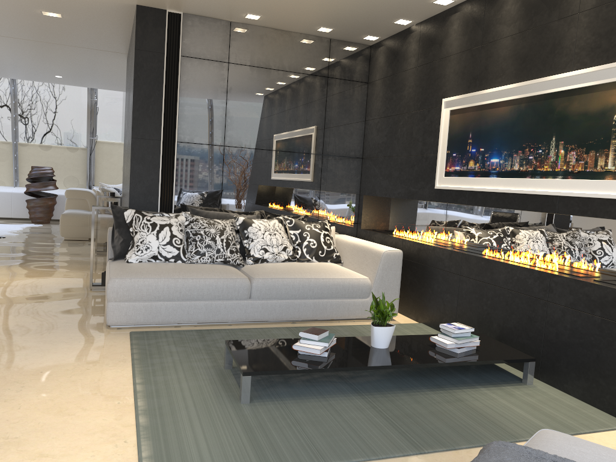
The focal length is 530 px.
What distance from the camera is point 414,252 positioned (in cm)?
520

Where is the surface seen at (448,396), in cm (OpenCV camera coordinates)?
(86, 101, 327)

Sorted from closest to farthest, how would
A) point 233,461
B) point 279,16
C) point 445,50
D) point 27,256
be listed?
point 233,461 → point 445,50 → point 279,16 → point 27,256

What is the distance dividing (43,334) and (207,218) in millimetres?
1774

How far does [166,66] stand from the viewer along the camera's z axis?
5.46 m

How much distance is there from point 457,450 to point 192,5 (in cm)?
457

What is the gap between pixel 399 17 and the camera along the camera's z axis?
16.8 feet

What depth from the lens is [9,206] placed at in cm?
1180

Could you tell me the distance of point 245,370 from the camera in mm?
2964

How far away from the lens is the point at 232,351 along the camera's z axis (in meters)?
3.29

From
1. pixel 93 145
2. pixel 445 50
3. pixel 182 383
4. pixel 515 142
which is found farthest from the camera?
pixel 93 145

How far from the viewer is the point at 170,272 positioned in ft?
14.5

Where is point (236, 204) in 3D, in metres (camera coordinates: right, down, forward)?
(-0.79, -0.29, 5.85)

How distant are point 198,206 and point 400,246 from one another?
2.18m

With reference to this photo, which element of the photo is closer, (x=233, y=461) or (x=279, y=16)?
(x=233, y=461)

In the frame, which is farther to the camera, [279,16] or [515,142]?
[279,16]

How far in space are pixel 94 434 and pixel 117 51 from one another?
245 inches

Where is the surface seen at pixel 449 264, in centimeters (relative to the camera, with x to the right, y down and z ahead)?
(124, 29, 466)

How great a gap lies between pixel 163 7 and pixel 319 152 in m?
2.22

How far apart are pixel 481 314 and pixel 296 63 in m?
3.39

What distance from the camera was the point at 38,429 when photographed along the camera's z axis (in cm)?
254

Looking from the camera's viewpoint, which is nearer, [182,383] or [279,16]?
[182,383]

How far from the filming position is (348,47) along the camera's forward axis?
20.1ft
